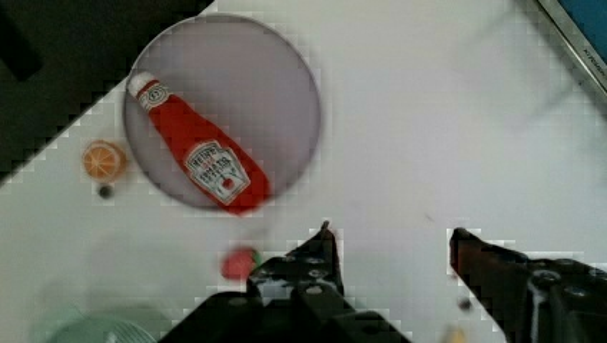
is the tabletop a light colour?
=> Yes, it's white.
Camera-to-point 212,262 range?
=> 590 mm
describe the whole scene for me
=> A red Heinz ketchup bottle lies on a round grey-purple plate on a white surface. An orange citrus-like piece sits left of the plate, a red strawberry-like item is below it, and part of a clear greenish round object shows at the bottom left. The black gripper fingers reach in from the bottom and right, and there's a blue object with a metallic edge in the top right corner.
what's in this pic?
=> A wrist-camera view of a white tabletop with a ketchup bottle lying on a round greyish plate, a few small items around it, and dark gripper fingers at the bottom.
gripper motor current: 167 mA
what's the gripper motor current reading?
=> The gripper motor current is 167 mA.
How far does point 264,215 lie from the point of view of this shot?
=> 593 mm
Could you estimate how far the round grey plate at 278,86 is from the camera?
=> 578 mm
